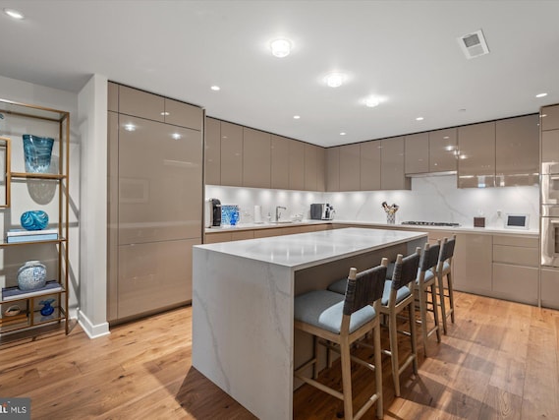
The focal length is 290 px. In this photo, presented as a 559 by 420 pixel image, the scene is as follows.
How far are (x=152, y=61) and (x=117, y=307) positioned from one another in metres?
2.35

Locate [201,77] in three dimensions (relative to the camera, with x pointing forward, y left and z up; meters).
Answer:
(2.79, 0.74, 1.26)

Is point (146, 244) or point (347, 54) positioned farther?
point (146, 244)

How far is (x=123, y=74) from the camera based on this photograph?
8.96 ft

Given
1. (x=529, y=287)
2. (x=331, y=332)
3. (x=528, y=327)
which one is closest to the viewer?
(x=331, y=332)

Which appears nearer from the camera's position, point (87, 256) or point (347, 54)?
point (347, 54)

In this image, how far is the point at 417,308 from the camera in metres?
3.34

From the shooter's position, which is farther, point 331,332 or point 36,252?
point 36,252

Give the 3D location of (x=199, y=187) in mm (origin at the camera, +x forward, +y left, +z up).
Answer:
(3628, 987, 280)

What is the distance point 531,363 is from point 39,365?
3857 millimetres

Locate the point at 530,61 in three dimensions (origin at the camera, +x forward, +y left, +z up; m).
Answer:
(2.44, -2.06, 1.22)

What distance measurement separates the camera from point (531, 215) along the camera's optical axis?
4.09 meters

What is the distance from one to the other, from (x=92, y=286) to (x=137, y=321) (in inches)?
24.9

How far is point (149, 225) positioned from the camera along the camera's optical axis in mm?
3161

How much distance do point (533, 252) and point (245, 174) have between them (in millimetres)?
3936

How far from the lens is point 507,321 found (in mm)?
3213

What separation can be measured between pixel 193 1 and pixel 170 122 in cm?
174

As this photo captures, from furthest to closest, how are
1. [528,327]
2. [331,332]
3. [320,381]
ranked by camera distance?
[528,327] > [320,381] > [331,332]

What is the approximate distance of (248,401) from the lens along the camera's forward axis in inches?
70.3

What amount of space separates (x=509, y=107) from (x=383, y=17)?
8.95 feet

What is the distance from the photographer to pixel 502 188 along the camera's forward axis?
14.2ft

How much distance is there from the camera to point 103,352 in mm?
2473

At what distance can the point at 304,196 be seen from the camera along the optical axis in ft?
20.2
